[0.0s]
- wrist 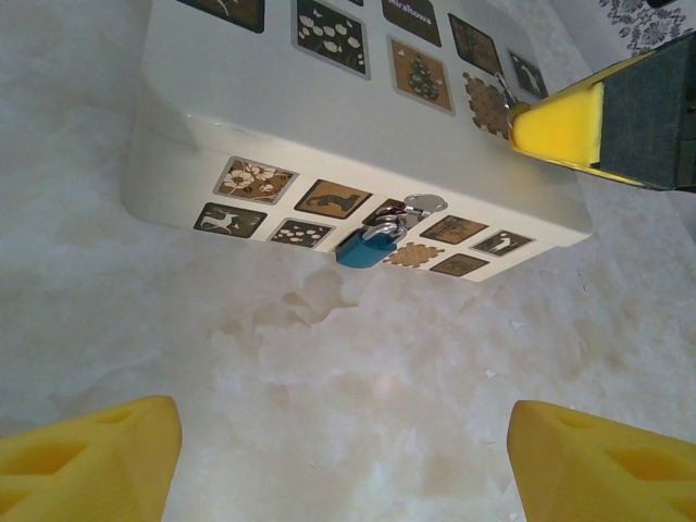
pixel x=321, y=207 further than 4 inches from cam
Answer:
yes
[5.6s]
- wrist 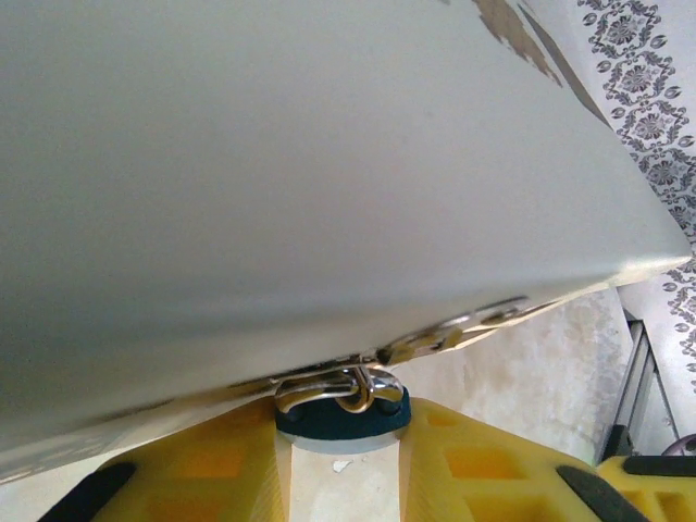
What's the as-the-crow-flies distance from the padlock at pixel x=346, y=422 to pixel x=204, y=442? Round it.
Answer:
~1 inch
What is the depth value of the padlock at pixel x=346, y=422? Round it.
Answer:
~3 inches
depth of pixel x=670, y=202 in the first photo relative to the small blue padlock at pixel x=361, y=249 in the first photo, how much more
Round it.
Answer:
~14 inches
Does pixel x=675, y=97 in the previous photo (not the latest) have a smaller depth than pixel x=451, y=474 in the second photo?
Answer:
no
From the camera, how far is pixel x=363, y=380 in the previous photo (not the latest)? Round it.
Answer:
~9 inches
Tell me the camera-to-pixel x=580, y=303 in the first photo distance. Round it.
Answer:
~14 inches
